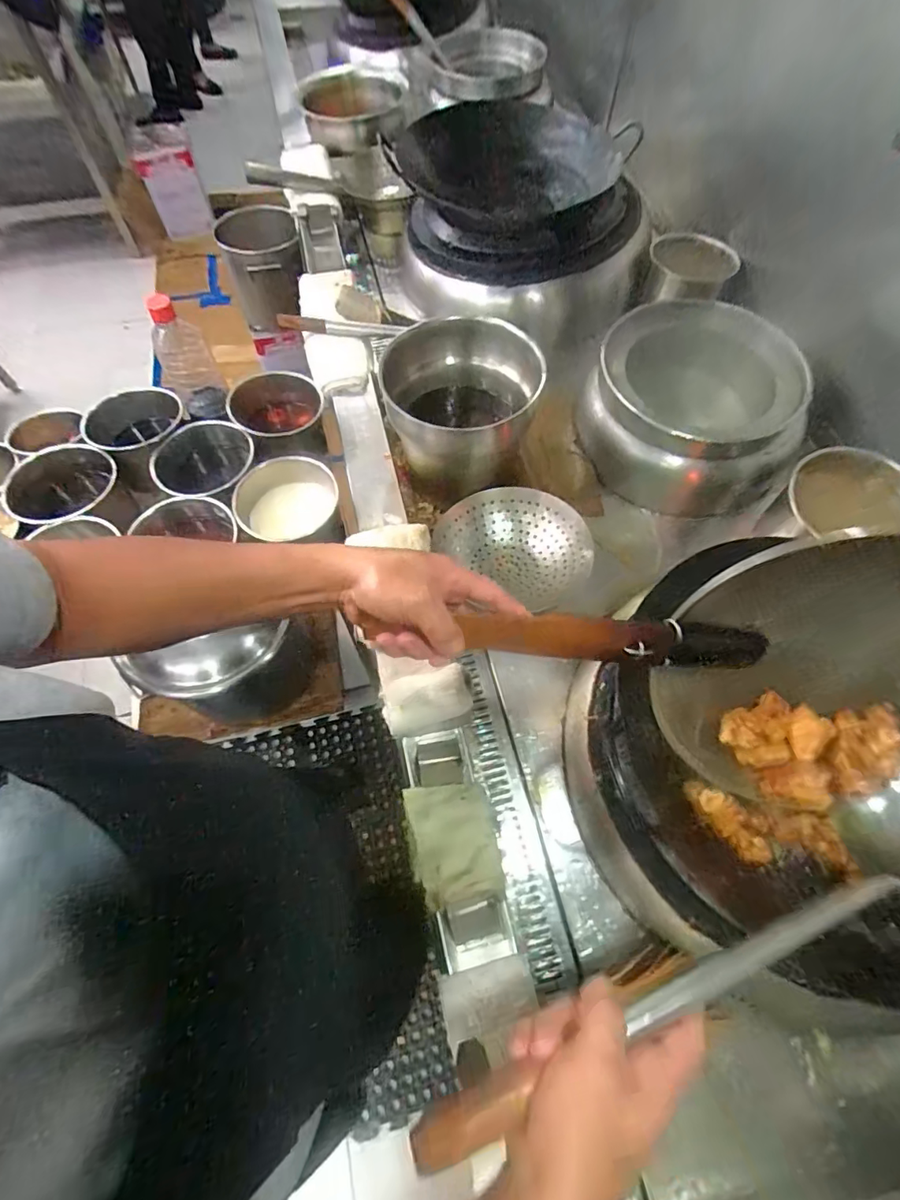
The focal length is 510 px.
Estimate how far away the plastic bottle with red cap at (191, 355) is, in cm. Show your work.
Edges: (155, 291), (209, 419)
True size ≈ 21.2 cm
Apparent size = √((209 - 155)² + (419 - 291)²) = 139 px
Depth = focal length · true size / apparent size = 510 · 21.2 / 139 = 77.8 cm
